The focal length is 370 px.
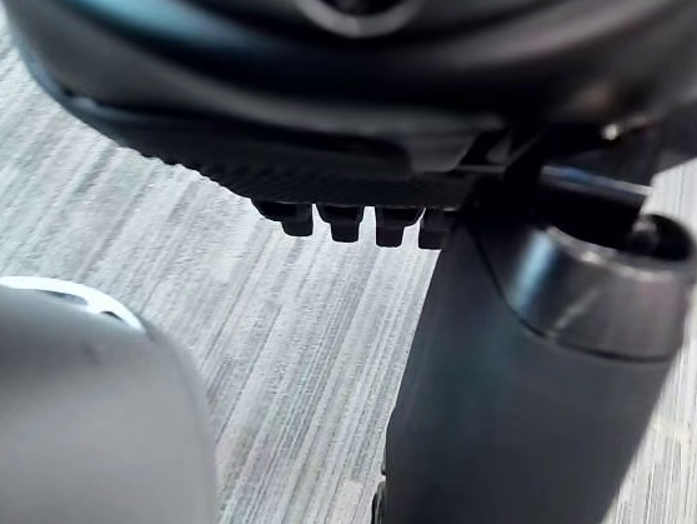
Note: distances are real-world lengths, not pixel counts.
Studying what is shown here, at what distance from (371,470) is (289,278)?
0.323 meters

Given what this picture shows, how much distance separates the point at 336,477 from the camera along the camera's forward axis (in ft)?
1.761

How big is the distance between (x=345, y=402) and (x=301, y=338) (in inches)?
4.72

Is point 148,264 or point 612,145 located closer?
point 612,145

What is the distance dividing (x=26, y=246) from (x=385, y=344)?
48.7 centimetres

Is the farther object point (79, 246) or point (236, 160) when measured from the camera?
point (79, 246)

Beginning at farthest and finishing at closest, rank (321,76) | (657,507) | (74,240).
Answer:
(657,507)
(74,240)
(321,76)

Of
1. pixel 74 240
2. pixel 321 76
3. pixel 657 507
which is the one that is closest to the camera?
pixel 321 76

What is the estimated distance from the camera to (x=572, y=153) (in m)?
0.045

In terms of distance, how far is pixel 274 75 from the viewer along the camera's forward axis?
0.043m

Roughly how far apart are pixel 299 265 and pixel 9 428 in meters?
0.429

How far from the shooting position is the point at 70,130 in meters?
0.518

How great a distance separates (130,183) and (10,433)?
0.429m

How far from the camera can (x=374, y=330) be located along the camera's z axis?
602mm

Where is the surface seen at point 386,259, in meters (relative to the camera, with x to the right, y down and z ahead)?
(0.066, -0.003, 0.635)

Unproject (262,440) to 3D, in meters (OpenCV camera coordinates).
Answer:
(-0.119, 0.249, 0.516)

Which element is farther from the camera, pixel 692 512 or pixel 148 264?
pixel 692 512

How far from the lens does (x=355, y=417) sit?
0.564 metres

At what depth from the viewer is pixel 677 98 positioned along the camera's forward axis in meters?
0.041

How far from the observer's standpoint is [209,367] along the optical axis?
514 millimetres

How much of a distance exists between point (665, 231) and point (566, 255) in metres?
0.017

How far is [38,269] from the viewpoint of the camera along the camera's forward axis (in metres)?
0.477

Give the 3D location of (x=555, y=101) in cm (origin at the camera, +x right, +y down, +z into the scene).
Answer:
(2.3, -1.8, 4.1)
